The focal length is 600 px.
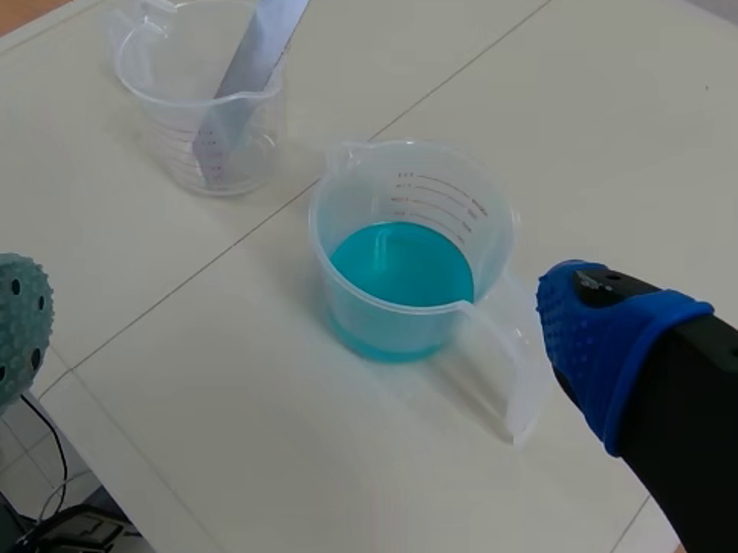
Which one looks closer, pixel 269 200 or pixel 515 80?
pixel 269 200

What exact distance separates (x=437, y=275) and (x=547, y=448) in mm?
103

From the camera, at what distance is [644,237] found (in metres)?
0.371

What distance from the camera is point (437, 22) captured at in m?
0.469

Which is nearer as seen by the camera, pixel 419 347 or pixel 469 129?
pixel 419 347

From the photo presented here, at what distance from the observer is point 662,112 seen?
1.397 ft

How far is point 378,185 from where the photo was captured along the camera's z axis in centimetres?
30.1

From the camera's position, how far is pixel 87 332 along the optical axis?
0.322 metres

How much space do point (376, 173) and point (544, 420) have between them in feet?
0.498

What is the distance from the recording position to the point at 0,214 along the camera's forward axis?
0.359m

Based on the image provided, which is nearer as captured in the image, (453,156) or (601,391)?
(601,391)

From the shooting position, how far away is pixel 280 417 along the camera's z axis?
0.304m

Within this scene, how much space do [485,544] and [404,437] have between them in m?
0.061

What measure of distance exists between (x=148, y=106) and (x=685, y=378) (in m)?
0.290

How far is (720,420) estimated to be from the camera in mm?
76

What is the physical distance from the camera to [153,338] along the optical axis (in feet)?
1.056

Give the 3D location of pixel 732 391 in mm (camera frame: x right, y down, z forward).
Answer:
(45, 14, 74)

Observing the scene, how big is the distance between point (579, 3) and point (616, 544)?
408 mm

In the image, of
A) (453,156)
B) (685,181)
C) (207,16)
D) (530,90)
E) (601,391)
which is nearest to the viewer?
(601,391)

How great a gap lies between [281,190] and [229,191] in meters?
0.033

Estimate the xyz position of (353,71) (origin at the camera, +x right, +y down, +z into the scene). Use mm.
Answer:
(-11, -151, 437)

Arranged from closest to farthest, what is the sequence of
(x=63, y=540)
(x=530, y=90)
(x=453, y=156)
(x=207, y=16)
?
(x=453, y=156) → (x=207, y=16) → (x=530, y=90) → (x=63, y=540)

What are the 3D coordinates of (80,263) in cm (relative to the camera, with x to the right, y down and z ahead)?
(-16.9, -0.8, 34.3)
